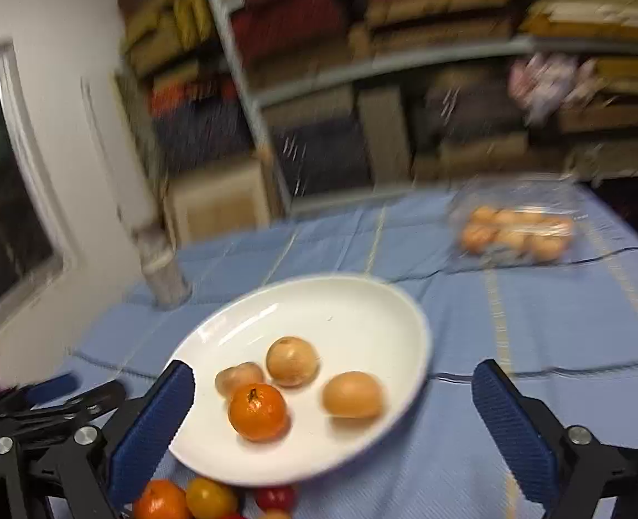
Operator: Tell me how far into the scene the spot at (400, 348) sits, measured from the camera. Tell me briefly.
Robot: Approximately 28.0 cm.
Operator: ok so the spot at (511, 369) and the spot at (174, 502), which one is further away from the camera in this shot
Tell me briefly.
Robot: It's the spot at (511, 369).
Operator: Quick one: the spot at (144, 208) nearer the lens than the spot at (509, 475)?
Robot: No.
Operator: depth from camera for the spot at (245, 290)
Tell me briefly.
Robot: Around 49.9 cm.
